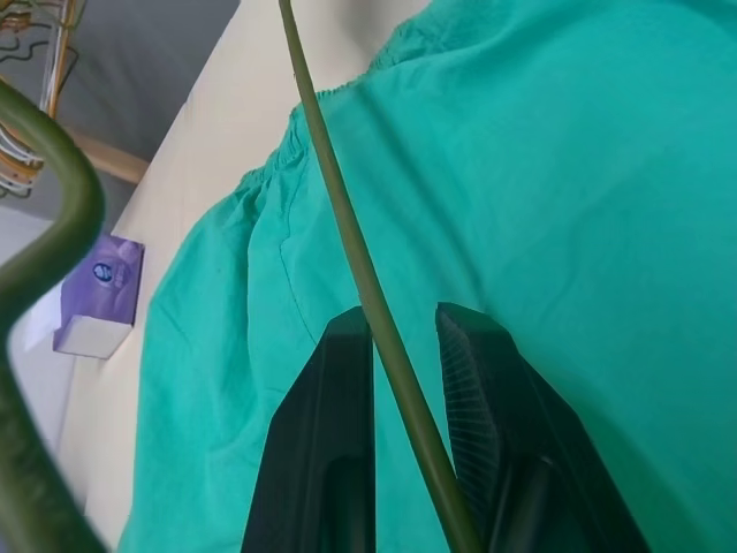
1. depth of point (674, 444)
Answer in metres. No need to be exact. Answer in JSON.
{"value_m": 0.10}
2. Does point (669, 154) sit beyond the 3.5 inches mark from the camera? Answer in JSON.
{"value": true}
